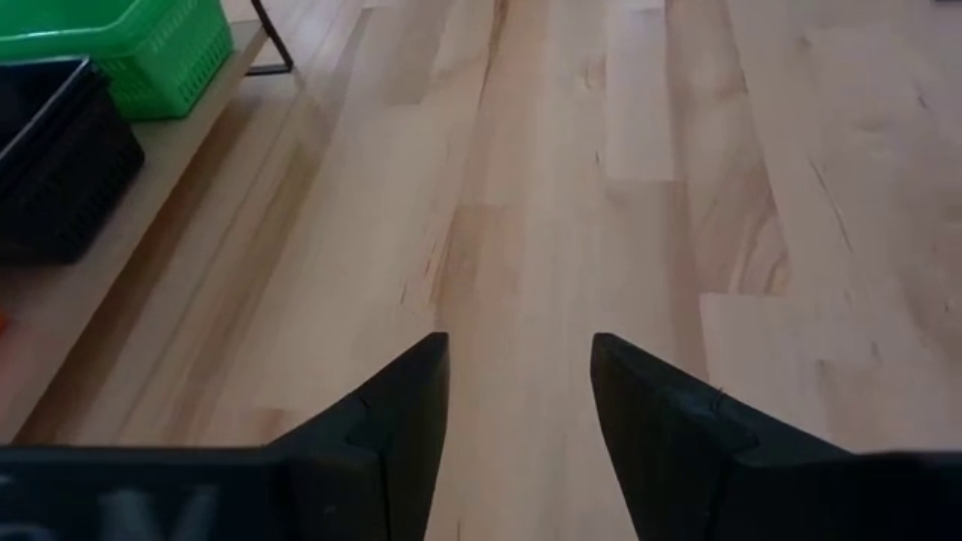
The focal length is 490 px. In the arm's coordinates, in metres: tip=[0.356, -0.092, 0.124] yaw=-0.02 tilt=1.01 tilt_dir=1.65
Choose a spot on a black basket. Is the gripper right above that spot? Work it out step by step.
Black basket: at (71, 152)
Spot straight below the gripper: (554, 503)
Gap right in the image ≈ -0.242 m
Gap up in the image ≈ 0.161 m
Image right, in the arm's axes = (cos(yaw), sin(yaw)) = (cos(-0.02), sin(-0.02)) = (1.000, -0.020)
Image up, in the arm's axes = (-sin(yaw), cos(yaw)) = (0.020, 1.000)
Move = gap right * image right + gap up * image up = -0.242 * (1.000, -0.020) + 0.161 * (0.020, 1.000) = (-0.239, 0.166) m
New position = tip + move = (0.356, -0.092) + (-0.239, 0.166) = (0.117, 0.074) m
Length of the move = sqrt((-0.239)^2 + 0.166^2) = 0.291 m
Lined up (within 0.02 m)? 0.291 >= 0.02, so no
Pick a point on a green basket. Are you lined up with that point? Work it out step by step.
Green basket: at (158, 44)
Spot straight below the gripper: (554, 503)
Gap right in the image ≈ -0.232 m
Gap up in the image ≈ 0.262 m
Image right, in the arm's axes = (cos(yaw), sin(yaw)) = (cos(-0.02), sin(-0.02)) = (1.000, -0.020)
Image up, in the arm's axes = (-sin(yaw), cos(yaw)) = (0.020, 1.000)
Move = gap right * image right + gap up * image up = -0.232 * (1.000, -0.020) + 0.262 * (0.020, 1.000) = (-0.227, 0.267) m
New position = tip + move = (0.356, -0.092) + (-0.227, 0.267) = (0.129, 0.175) m
Length of the move = sqrt((-0.227)^2 + 0.267^2) = 0.350 m
Lined up (within 0.02 m)? 0.350 >= 0.02, so no
